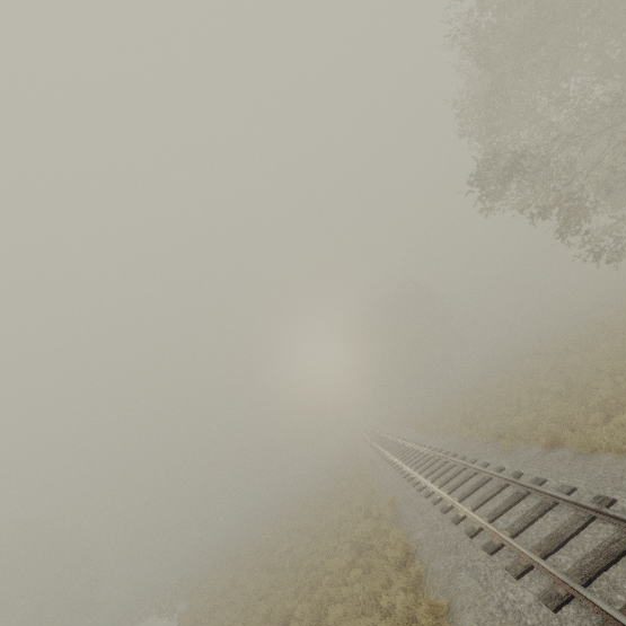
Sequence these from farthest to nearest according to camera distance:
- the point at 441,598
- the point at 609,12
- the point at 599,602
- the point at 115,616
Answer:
the point at 115,616 > the point at 609,12 > the point at 441,598 > the point at 599,602

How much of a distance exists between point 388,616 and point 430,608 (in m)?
2.38

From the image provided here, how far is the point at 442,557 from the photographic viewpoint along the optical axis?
9.39 metres

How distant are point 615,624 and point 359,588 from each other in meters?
7.87

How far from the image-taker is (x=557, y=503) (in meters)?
8.05

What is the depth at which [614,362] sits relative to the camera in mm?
15520

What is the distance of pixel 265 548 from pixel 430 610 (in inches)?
891

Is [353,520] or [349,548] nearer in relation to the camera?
[349,548]

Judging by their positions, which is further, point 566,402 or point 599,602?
point 566,402

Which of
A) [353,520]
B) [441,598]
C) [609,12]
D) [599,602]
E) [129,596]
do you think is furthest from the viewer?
[129,596]

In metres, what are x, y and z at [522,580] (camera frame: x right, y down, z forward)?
(3.88, 4.94, 6.58)

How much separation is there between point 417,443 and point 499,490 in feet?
48.0

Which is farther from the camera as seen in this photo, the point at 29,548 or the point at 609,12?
the point at 29,548

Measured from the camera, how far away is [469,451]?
52.3 ft

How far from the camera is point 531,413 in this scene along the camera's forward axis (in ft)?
54.0
